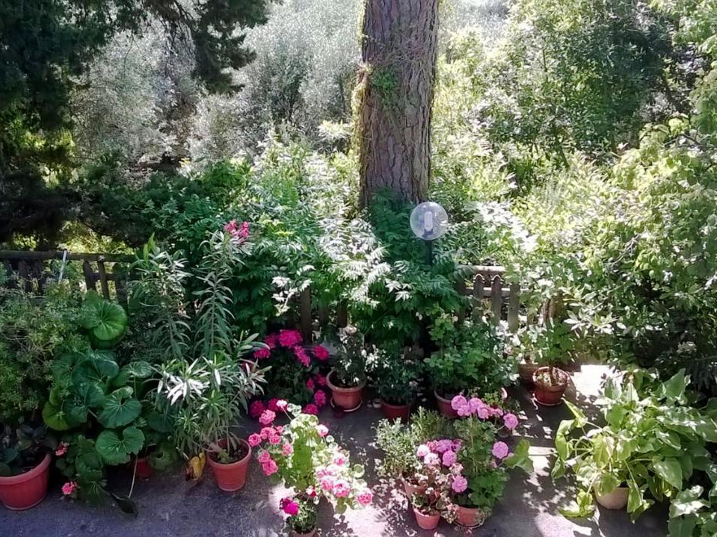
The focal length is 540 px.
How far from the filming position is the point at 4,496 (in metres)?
2.65

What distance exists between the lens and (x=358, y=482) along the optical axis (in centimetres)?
260

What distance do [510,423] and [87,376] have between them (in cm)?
224

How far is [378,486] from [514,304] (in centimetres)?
148

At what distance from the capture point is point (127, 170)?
218 inches

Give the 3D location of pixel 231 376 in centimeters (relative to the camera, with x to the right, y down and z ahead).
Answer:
(-67, 57, 283)

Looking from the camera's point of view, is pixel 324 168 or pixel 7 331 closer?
pixel 7 331

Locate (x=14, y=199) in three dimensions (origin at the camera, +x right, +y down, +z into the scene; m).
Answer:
(-2.60, -0.52, 3.96)

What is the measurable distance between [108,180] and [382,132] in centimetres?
215

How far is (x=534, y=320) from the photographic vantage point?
374 centimetres

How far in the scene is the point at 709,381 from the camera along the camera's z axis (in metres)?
2.94

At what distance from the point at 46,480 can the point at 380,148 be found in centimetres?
309

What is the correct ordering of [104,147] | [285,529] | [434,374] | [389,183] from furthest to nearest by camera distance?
[104,147] → [389,183] → [434,374] → [285,529]

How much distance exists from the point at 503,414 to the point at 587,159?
14.1 ft

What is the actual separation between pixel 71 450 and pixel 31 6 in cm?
280

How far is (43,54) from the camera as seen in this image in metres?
3.51

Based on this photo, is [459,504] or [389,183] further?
[389,183]

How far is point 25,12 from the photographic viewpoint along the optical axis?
3.40 m

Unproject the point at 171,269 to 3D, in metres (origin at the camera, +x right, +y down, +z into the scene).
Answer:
(-1.10, 0.00, 3.14)

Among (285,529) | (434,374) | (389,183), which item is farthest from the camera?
(389,183)

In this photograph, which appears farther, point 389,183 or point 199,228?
point 389,183

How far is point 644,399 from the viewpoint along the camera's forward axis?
9.15ft

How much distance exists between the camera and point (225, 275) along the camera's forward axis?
3.29 m
